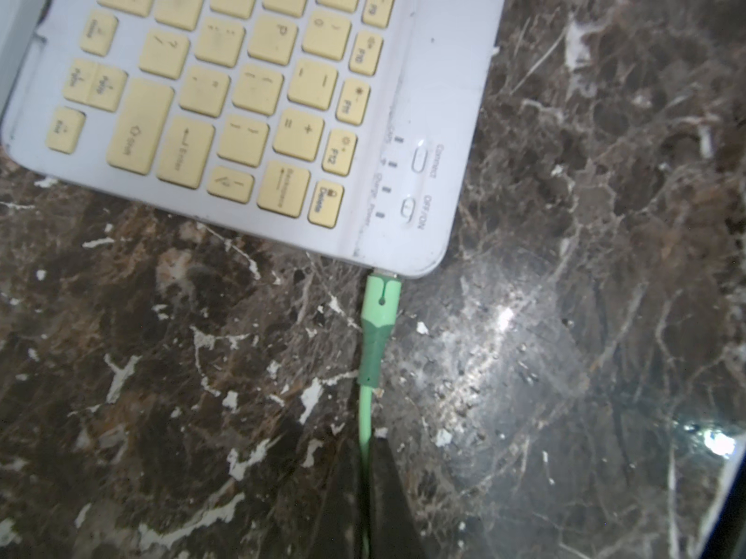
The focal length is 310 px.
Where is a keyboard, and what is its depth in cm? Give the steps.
Location: (280, 119)
Endpoints: (32, 41), (470, 141)
Apparent size = √((470 − 32)² + (141 − 41)²) = 449 px
Real size ≈ 15.1 cm
Depth = focal length × real size / apparent size = 310 × 15.1 / 449 = 10.4 cm
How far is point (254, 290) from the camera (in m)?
0.103
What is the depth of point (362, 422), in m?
0.098
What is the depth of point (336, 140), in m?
0.103
